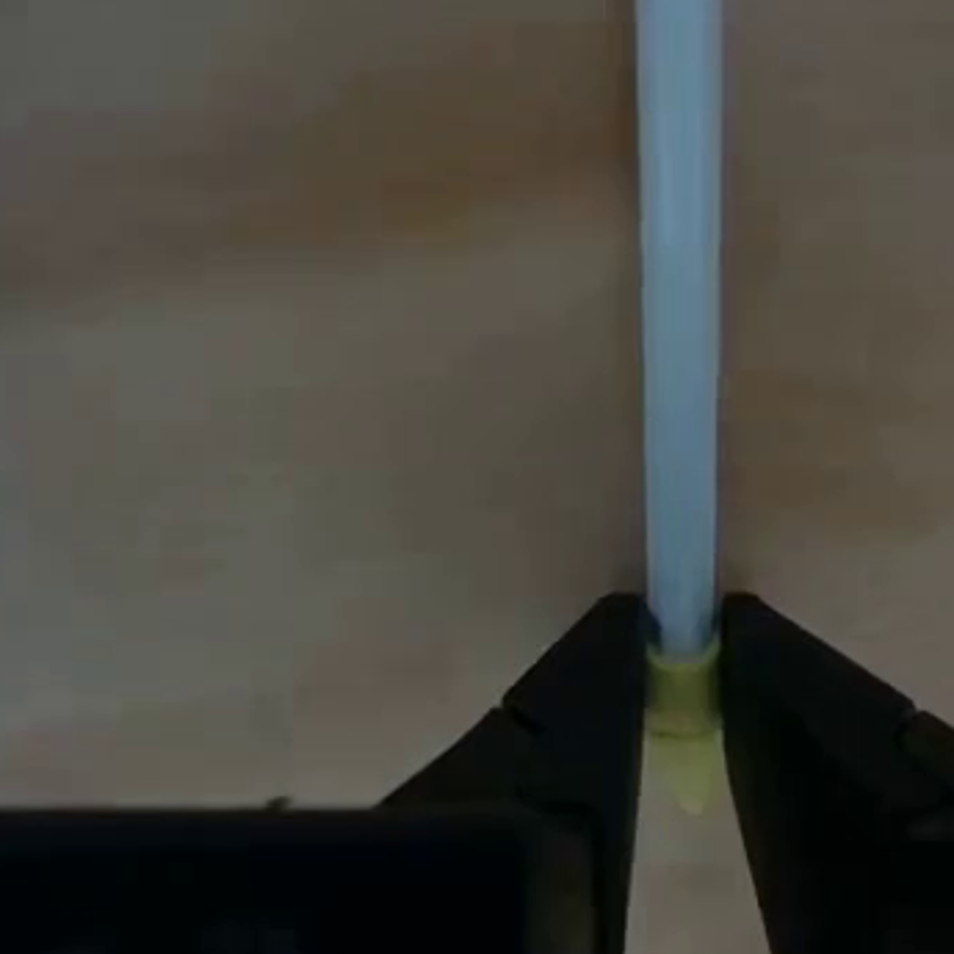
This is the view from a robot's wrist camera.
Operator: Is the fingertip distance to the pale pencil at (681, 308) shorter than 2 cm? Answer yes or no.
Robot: no
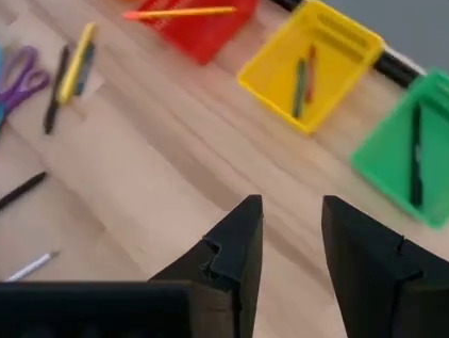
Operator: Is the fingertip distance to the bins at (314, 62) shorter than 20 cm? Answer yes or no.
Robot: no
